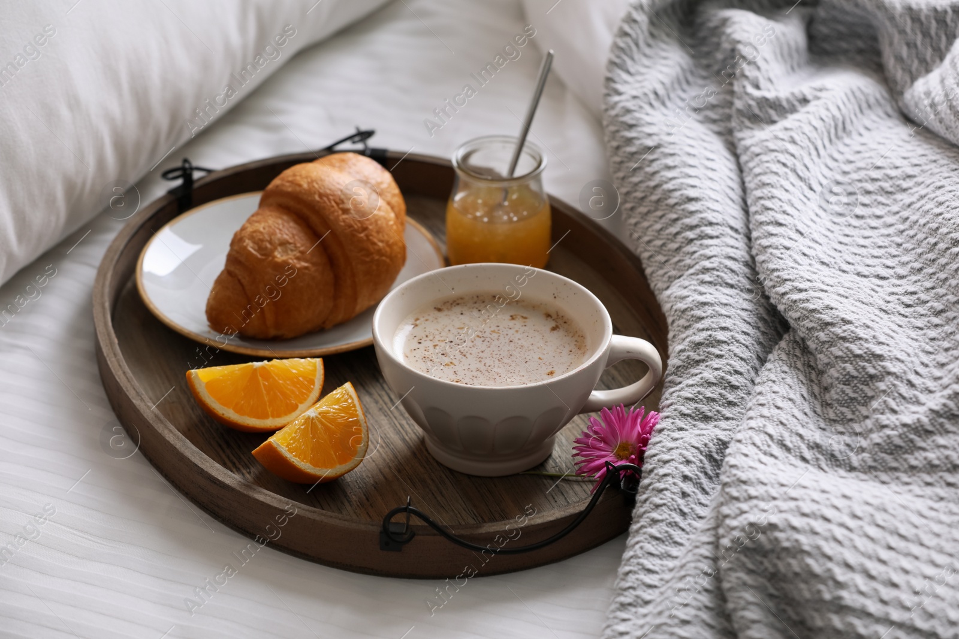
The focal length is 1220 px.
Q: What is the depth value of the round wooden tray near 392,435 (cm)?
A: 66.7
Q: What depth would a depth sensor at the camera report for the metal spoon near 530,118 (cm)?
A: 75.8
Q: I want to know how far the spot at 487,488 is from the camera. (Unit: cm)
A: 63.4
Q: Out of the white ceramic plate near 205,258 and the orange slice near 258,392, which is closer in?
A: orange slice
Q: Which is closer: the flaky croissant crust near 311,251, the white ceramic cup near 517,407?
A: white ceramic cup
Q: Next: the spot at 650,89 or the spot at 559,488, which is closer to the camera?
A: spot at 559,488
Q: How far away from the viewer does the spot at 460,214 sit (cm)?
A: 77.9
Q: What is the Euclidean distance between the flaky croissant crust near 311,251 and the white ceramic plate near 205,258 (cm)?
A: 9.9
